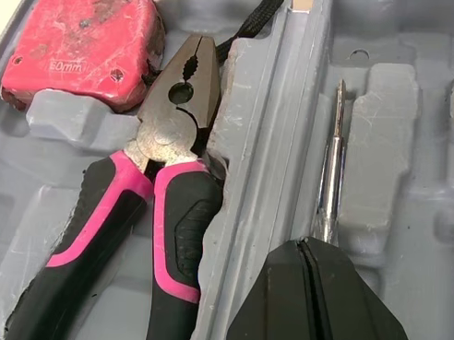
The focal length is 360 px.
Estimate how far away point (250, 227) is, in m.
0.107
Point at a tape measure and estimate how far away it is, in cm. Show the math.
Location: (81, 46)
Opposite edges: (11, 56), (161, 56)
Size in the image = 161 - 11 = 150 px
Real size: about 6.1 cm
Distance from the camera = focal length * real size / size in the image = 360 * 6.1 / 150 = 14.6 cm
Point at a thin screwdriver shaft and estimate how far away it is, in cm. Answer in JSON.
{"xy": [330, 180], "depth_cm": 11.3}
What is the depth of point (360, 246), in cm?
10.6
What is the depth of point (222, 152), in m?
0.120
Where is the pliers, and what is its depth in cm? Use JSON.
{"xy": [164, 185], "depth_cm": 11.4}
